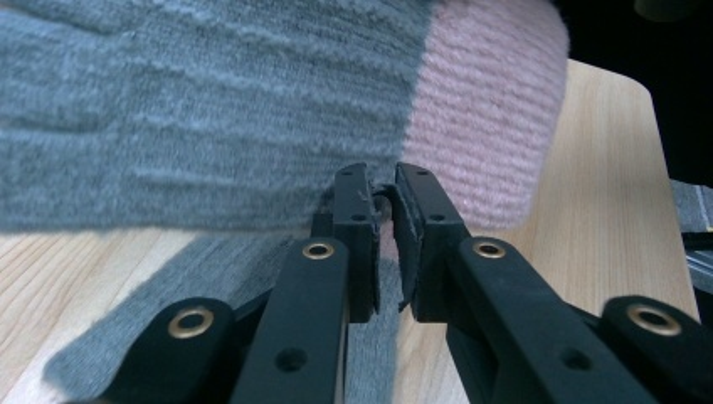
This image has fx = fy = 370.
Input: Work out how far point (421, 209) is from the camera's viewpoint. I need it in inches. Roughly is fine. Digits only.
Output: 3
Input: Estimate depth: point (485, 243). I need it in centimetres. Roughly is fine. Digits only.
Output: 8
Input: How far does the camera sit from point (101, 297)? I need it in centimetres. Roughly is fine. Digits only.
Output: 15
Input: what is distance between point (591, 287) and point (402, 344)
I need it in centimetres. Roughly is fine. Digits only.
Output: 10
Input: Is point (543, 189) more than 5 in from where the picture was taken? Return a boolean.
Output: true
